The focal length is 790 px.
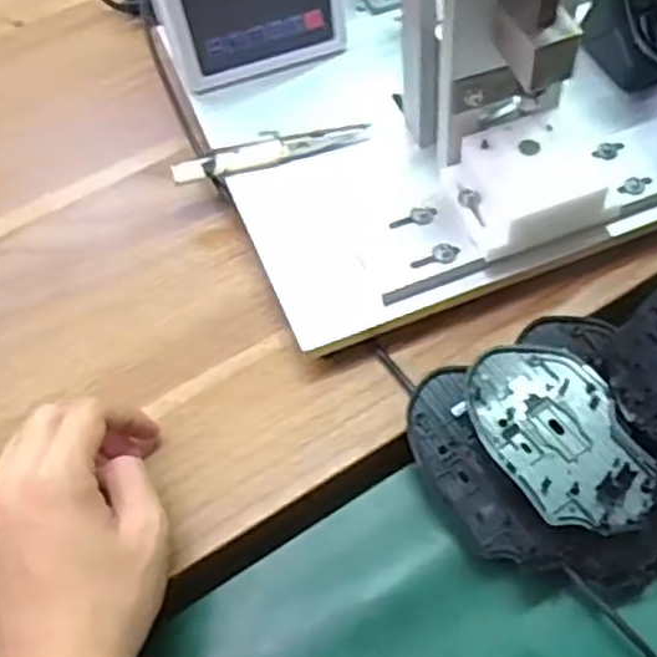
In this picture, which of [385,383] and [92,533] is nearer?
[92,533]

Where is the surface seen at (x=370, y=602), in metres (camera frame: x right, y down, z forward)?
(0.021, 0.140, 0.393)

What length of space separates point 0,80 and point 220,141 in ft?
0.65

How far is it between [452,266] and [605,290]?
91 mm

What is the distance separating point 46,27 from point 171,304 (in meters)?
0.27

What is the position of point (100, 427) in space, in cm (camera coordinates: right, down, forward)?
(-10.4, 4.7, 37.7)

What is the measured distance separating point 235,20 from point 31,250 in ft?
0.61

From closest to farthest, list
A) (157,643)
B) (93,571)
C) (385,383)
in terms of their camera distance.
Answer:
(93,571) < (157,643) < (385,383)

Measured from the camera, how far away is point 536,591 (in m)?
0.40

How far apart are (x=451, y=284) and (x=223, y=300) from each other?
135 mm

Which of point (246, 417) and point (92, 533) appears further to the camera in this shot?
point (246, 417)

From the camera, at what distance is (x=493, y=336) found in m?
0.44

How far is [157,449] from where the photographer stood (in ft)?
1.39

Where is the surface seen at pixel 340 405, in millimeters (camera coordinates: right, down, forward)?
(7, 42, 434)

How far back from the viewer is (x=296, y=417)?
1.424 feet

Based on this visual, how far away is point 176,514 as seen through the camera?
1.312 feet

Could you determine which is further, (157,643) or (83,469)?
(157,643)

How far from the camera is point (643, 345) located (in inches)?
16.94

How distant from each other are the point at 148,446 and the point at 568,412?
220mm

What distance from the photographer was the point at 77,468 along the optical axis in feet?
1.16

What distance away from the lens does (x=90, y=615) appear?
332mm

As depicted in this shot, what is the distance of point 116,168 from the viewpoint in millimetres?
564

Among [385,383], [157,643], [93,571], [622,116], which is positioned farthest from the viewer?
[622,116]
